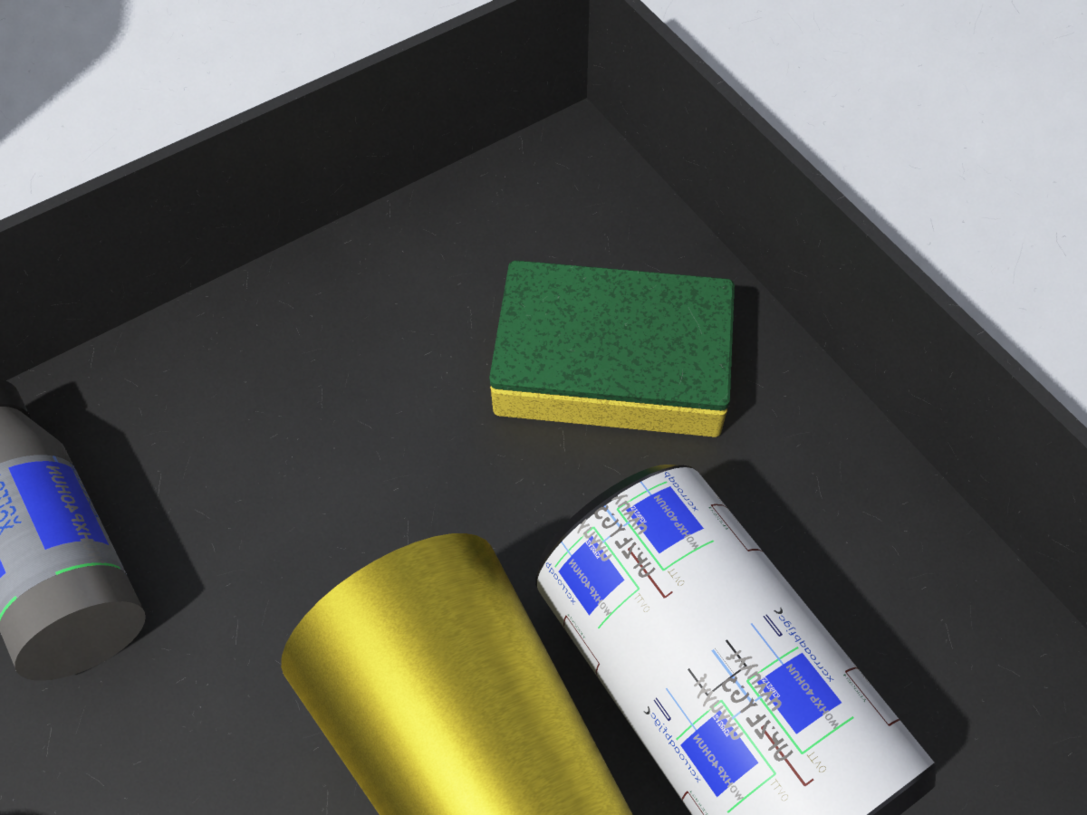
(1) Tell me how far into the scene the sponge at <614, 348> sits, measured from the camera. Reply in plain English.
Solution: Looks like 41 centimeters.
(2) So how far away from us is point <111, 476> in this picture? Reply in plain English.
Solution: I'd say 41 centimeters.
(3) From the camera's viewpoint, is point <22, 784> closer in than point <181, 317>?
Solution: Yes
